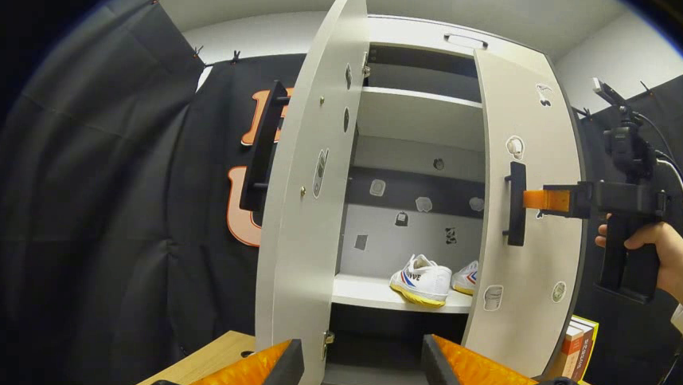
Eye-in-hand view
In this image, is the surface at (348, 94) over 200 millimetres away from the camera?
yes
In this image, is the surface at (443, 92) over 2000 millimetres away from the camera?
no
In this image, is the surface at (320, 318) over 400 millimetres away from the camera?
no
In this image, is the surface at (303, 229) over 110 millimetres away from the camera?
yes
